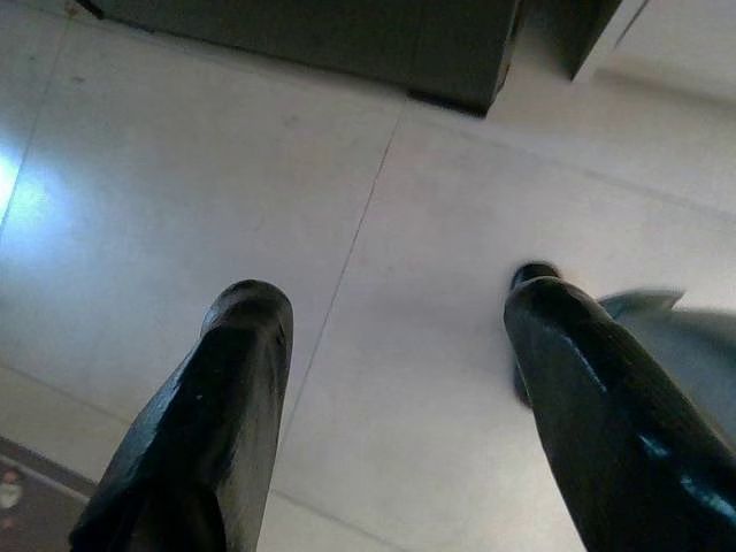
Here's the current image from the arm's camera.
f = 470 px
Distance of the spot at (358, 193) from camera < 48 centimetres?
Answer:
no
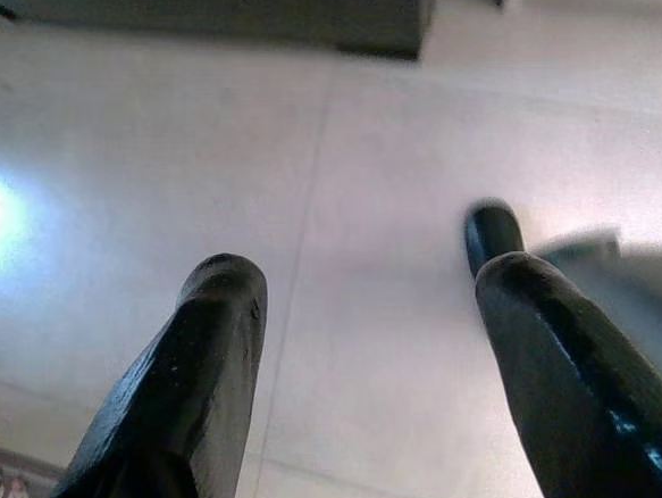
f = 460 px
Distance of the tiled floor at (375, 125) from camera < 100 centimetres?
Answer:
yes
